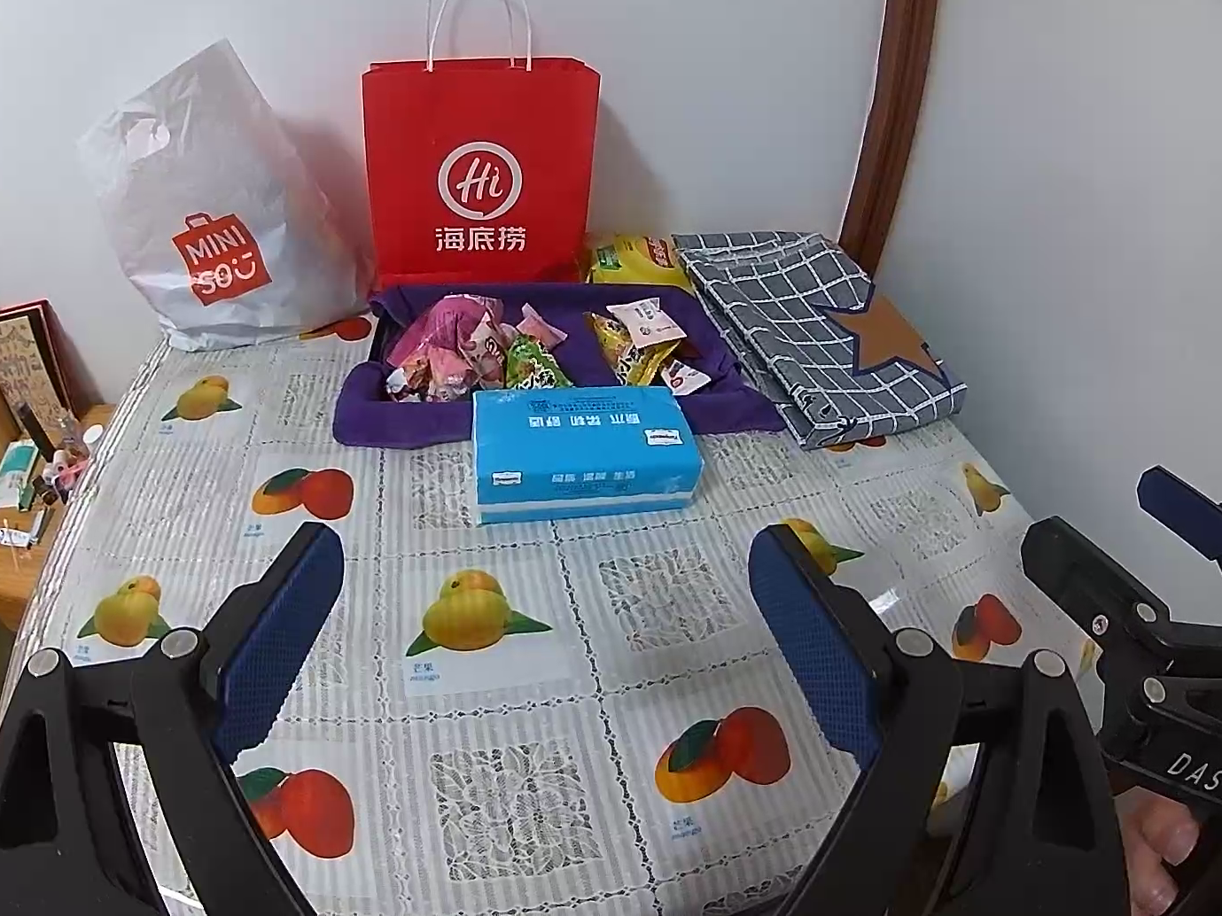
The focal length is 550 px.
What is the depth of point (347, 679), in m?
0.27
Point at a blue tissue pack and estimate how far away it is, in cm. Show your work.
Location: (557, 454)
Edges: (475, 457), (698, 450)
Span in the image = sqrt((698 - 475)**2 + (457 - 450)**2) = 223 px
Physical span ~ 15.3 cm
Depth = focal length * physical span / span in the image = 550 * 15.3 / 223 = 37.7 cm
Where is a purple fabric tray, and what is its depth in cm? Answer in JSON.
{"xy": [725, 406], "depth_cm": 45.6}
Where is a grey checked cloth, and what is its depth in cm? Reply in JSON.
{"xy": [765, 286], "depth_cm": 63.4}
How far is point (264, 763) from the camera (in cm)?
21.7
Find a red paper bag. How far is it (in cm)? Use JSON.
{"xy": [478, 154], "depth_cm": 50.4}
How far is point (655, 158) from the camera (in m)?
0.65
